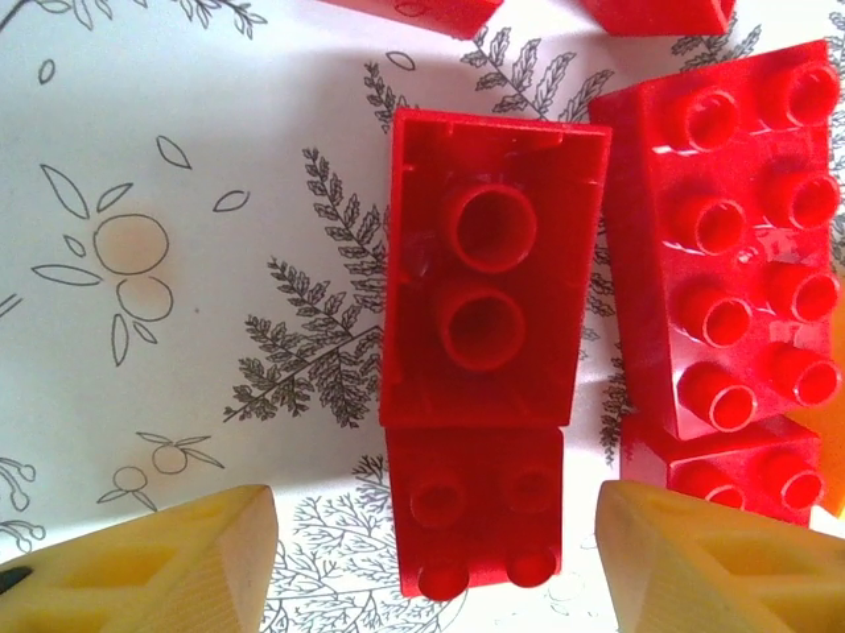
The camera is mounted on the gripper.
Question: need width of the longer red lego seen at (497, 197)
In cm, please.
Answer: 3.1cm

